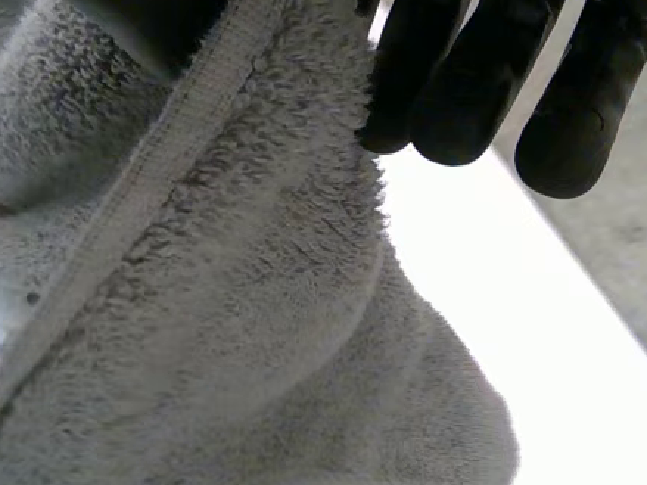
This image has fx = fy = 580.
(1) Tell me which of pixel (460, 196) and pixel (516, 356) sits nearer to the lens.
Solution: Pixel (516, 356).
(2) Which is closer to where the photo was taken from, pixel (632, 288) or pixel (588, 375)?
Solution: Pixel (588, 375).
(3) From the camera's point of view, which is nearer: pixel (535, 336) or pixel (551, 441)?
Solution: Pixel (551, 441).
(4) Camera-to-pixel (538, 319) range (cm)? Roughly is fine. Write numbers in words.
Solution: Fifty-five centimetres.
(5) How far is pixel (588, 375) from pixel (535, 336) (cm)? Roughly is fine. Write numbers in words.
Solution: Seven centimetres.
